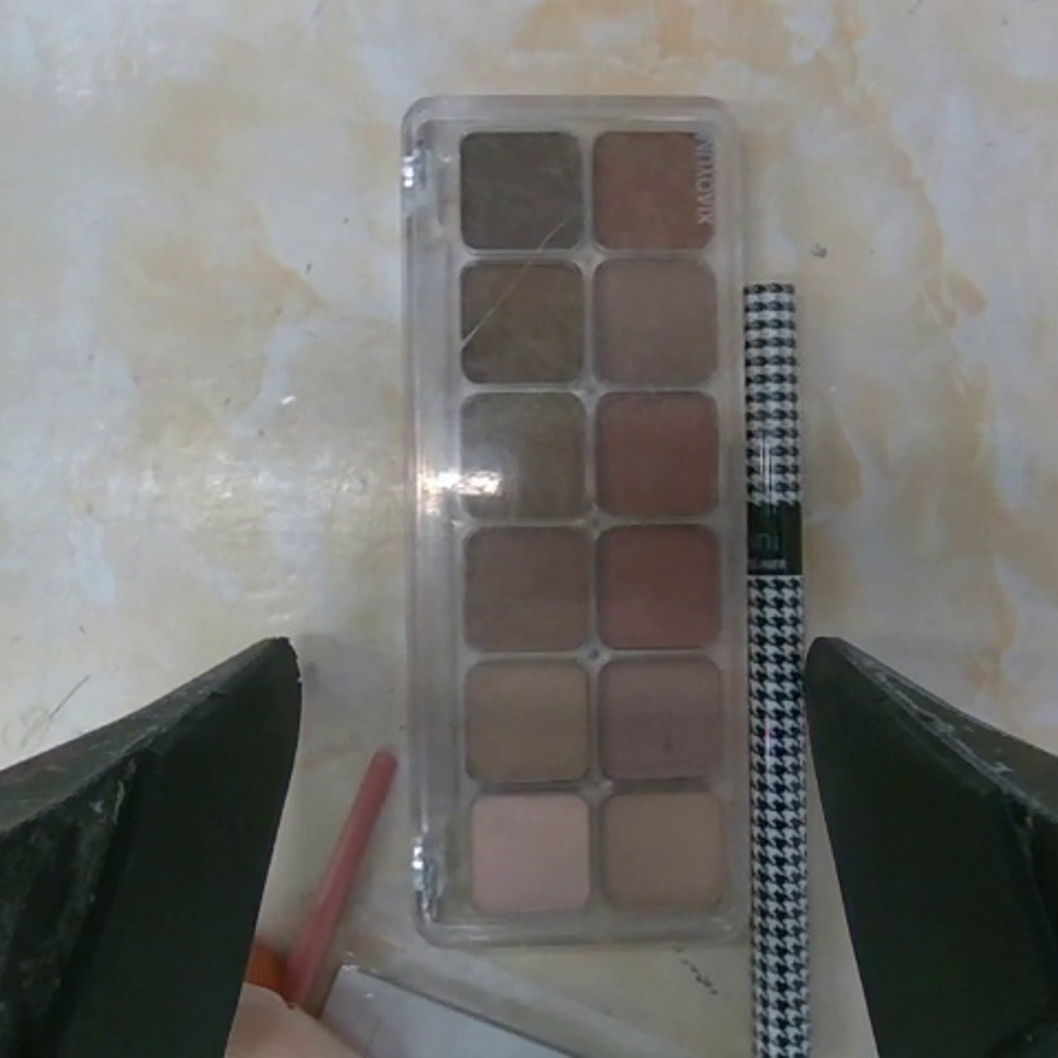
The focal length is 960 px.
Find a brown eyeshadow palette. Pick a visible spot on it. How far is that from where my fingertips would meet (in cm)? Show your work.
Where the fingertips would meet: pixel (552, 667), depth ~ 14.9 cm
Brown eyeshadow palette: pixel (567, 192), depth ~ 15.3 cm
Forward = object depth - fingertip depth = 15.3 - 14.9 = 0.4 cm
Right of the fingertips ~ 0.2 cm
Down from the fingertips ~ -7.6 cm
Distance = sqrt(forward**2 + right**2 + down**2) = sqrt(0.4**2 + 0.2**2 + (-7.6)**2) = 7.6 cm
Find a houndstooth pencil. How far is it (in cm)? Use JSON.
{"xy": [774, 556], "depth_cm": 15.2}
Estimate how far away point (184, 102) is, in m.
0.154
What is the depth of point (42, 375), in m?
0.153
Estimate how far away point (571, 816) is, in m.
0.156
